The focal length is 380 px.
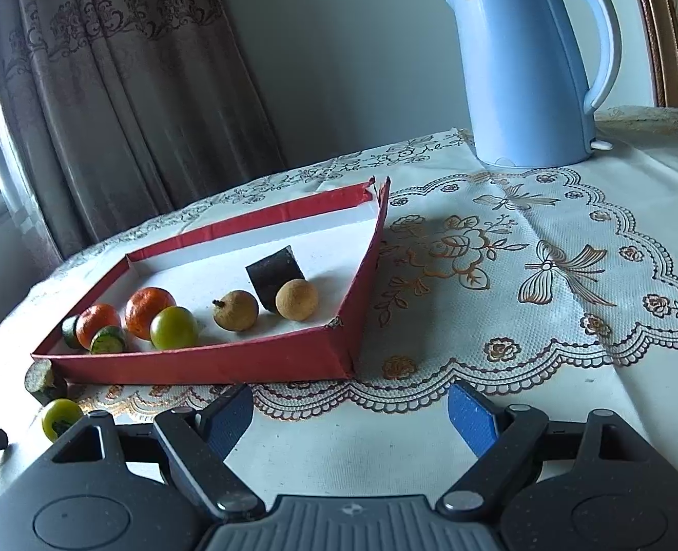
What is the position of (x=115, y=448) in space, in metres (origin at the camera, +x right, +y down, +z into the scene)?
(-0.052, 0.038, 0.070)

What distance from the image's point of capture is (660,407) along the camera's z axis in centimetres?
11.0

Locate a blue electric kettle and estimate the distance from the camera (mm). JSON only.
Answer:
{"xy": [529, 62], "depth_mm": 307}

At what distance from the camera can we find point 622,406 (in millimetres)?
118

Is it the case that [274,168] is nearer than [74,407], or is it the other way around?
[74,407]

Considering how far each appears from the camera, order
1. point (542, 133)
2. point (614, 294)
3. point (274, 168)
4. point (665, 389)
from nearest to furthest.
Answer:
point (665, 389), point (614, 294), point (542, 133), point (274, 168)

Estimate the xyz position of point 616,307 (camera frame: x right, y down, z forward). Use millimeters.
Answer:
(149, 15, 167)

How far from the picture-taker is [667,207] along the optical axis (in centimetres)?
22.2

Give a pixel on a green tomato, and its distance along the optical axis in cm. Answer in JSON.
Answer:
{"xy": [61, 417], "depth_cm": 19.3}

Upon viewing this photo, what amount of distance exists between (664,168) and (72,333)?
23.89 inches

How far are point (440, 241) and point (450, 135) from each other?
1.079 feet

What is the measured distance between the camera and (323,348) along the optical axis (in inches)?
6.90

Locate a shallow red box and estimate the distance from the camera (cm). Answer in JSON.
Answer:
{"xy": [211, 360], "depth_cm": 19.4}

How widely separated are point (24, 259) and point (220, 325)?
0.969 metres

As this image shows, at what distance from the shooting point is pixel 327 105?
116.2 cm

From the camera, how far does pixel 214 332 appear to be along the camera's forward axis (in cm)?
26.3

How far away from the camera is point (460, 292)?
22.2 cm

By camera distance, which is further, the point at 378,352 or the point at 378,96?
the point at 378,96

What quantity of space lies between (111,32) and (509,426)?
120.3 centimetres

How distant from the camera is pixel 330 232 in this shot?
13.22 inches
